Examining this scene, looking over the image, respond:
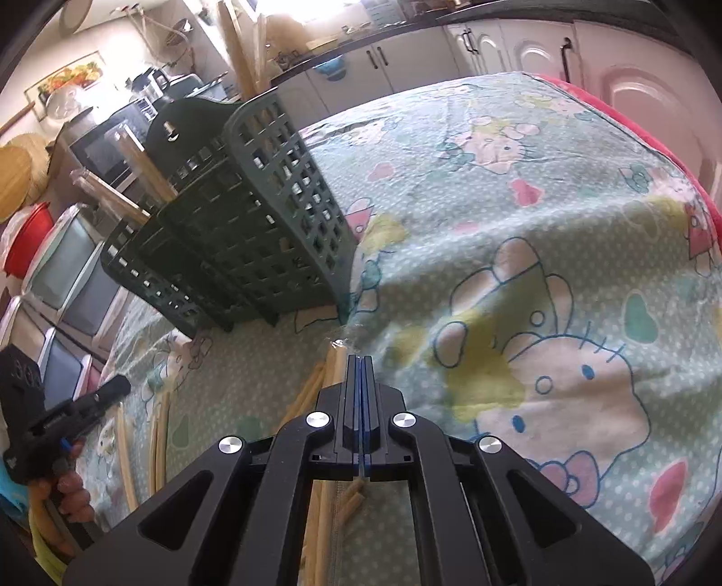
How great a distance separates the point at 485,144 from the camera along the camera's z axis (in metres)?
0.209

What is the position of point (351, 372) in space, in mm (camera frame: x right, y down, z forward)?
(-3, 31, 109)

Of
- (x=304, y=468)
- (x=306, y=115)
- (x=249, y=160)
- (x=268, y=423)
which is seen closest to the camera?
(x=304, y=468)

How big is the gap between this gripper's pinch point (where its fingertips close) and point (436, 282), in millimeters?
60

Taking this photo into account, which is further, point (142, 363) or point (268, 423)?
point (142, 363)

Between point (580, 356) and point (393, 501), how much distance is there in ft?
0.332

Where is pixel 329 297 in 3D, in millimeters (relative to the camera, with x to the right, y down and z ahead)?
(-18, 0, 164)

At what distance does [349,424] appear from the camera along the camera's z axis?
0.264 ft

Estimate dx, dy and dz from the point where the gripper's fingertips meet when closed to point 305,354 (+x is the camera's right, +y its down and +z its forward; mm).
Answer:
(-32, -3, 27)

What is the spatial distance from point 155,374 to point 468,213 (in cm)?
31.2

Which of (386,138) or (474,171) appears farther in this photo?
(386,138)

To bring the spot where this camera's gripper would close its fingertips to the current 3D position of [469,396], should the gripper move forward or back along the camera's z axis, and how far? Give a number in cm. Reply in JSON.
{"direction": "back", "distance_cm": 2.3}

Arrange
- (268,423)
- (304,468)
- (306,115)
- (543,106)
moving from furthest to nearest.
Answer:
(306,115) → (543,106) → (268,423) → (304,468)

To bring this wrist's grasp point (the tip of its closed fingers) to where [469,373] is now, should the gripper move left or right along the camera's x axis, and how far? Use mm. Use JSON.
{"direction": "right", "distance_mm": 48}

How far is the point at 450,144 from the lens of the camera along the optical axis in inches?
9.05

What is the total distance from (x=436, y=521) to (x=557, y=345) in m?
0.096

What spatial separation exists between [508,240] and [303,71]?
169.6cm

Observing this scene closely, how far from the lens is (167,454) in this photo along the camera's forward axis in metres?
0.152

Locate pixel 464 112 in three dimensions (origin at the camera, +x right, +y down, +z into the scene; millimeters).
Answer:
(130, -227, 269)

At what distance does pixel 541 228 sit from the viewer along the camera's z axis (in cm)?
12.3

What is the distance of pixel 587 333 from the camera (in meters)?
0.094

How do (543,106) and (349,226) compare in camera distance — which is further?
(543,106)

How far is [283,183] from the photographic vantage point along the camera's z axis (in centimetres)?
12.2

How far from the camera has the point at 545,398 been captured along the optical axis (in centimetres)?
8.9

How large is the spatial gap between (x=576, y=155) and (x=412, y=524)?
0.275m

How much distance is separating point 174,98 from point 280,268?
1.692 metres

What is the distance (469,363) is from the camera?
114mm
